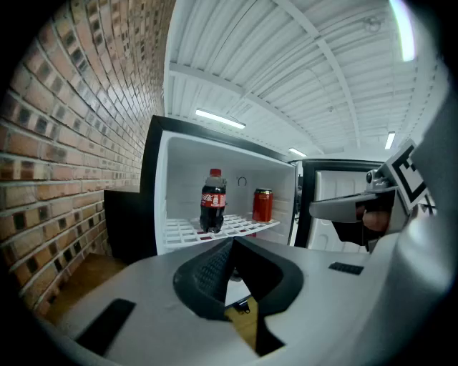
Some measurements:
With the gripper opened to 3.4 centimeters, will the cola bottle fit between the fingers? Return a boolean.
=> false
How far off is the cola bottle from whoever took this picture? Round it. Tell me briefly.
=> It's about 24 centimeters away.
Range to the red can? Round it. Tell me briefly.
=> About 33 centimeters.
How long would the cola bottle be if I held it up to a ruler? Round it. Tell me briefly.
=> I make the cola bottle about 15 centimeters.
